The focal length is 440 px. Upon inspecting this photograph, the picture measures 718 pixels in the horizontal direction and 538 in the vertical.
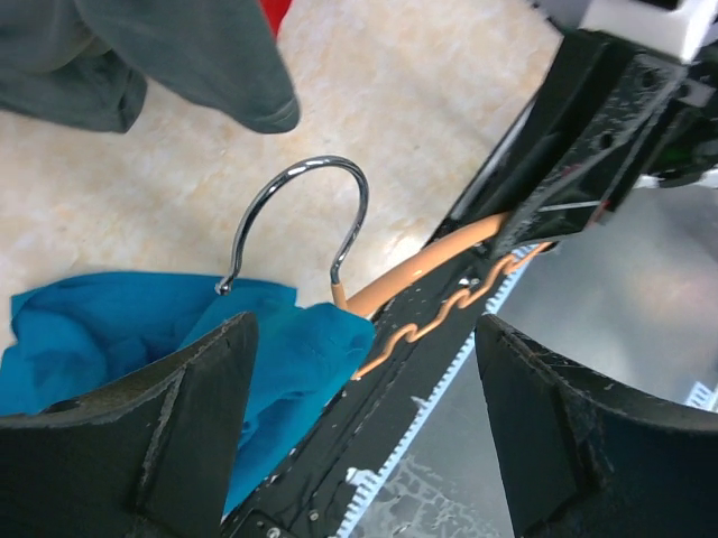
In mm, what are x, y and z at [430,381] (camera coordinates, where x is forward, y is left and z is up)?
(565, -84, -145)

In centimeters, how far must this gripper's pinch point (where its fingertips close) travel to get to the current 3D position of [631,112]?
17.8

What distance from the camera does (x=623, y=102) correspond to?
0.219 metres

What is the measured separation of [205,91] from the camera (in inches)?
10.59

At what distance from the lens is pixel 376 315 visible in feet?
1.824

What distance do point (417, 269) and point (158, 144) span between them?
0.429 meters

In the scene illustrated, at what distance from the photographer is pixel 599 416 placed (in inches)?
2.81

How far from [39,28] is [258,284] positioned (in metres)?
0.305

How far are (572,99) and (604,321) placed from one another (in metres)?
0.490

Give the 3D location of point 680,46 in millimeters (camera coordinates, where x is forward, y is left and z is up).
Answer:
(215, -157, 111)

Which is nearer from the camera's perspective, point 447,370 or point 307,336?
point 307,336

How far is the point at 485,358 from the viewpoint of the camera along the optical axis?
13.9cm

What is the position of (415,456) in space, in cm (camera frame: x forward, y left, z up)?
(55.5, -6.5, -23.8)

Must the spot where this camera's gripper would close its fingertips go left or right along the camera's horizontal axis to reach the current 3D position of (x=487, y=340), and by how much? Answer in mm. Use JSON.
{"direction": "right", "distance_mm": 37}

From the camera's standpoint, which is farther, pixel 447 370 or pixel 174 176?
pixel 447 370

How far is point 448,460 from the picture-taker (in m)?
0.565

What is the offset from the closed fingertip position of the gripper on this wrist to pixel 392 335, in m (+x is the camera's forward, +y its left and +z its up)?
(0.407, -0.034, -0.065)

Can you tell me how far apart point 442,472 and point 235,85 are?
1.689ft

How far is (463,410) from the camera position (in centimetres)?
57.4

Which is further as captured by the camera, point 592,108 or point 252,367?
point 592,108

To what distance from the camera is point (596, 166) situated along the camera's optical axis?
0.814 feet

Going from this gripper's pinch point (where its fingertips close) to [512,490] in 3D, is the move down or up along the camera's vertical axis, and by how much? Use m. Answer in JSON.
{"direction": "down", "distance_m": 0.039}

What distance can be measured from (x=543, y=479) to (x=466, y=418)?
1.685 ft

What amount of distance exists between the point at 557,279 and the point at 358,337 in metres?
0.522

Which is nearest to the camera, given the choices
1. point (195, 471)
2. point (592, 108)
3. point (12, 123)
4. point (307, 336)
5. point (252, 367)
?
point (195, 471)

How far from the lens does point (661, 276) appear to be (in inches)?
26.00

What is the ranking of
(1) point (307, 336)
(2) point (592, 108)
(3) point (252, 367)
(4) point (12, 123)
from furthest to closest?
(4) point (12, 123)
(2) point (592, 108)
(1) point (307, 336)
(3) point (252, 367)
